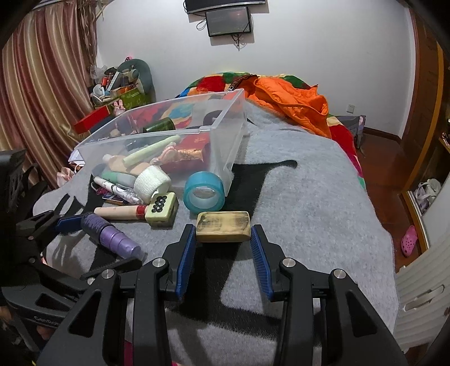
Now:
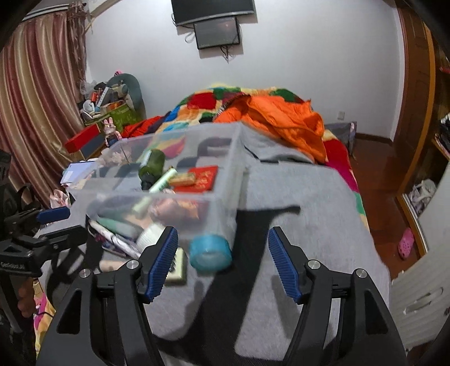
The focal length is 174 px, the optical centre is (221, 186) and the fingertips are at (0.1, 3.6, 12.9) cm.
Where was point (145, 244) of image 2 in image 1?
[141, 182]
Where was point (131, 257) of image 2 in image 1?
[128, 203]
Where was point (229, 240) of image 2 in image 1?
[224, 182]
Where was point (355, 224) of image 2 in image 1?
[355, 187]
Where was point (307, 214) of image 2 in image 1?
[304, 169]
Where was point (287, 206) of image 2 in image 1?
[285, 160]
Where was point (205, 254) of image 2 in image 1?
[197, 189]
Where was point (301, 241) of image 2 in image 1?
[297, 191]
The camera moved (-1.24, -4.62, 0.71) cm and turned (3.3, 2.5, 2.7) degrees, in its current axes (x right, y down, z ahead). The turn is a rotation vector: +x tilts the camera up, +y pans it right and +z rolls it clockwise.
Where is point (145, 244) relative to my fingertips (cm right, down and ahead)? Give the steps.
In image 1: (141, 182)
Lens distortion: too large to triangulate
Depth by eye: about 15.2 cm
Right of the camera: about -7.4 cm
Down from the camera: about 5.6 cm
Offset = (right, down, depth) - fingertips = (-7.4, 5.6, 15.2) - (0.1, 3.6, 12.9) = (-7.5, 2.0, 2.3) cm
Between the fingers? no
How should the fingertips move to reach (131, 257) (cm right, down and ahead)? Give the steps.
In image 1: (128, 203)
Lens distortion: too large to triangulate
Depth by eye: about 17.7 cm
Right of the camera: about -10.8 cm
Down from the camera: about 8.6 cm
Offset = (right, down, depth) - fingertips = (-10.8, 8.6, 17.7) - (0.1, 3.6, 12.9) = (-10.9, 5.0, 4.8) cm
Between the fingers? no
